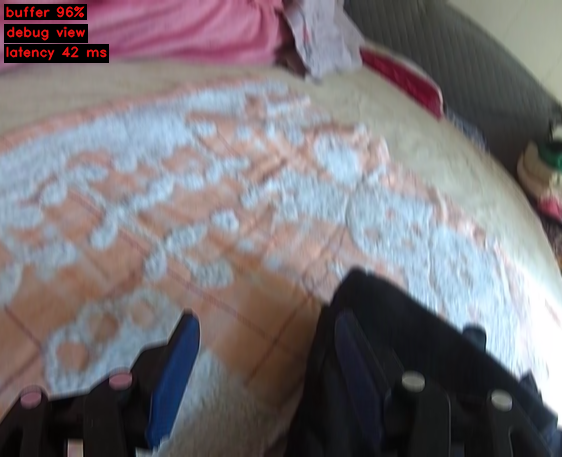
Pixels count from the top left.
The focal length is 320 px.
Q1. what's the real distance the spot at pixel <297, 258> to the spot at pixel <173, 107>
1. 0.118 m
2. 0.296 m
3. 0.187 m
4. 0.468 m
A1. 3.

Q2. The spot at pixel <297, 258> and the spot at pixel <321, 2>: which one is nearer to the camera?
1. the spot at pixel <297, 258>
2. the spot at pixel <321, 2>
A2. 1.

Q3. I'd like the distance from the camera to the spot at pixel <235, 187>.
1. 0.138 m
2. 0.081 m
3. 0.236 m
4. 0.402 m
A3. 3.

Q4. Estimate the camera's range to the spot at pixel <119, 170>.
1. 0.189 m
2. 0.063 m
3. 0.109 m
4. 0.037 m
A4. 1.

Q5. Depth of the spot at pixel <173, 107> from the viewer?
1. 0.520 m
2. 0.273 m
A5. 2.

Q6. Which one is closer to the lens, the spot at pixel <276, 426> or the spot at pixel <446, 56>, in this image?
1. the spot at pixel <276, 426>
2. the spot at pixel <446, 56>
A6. 1.

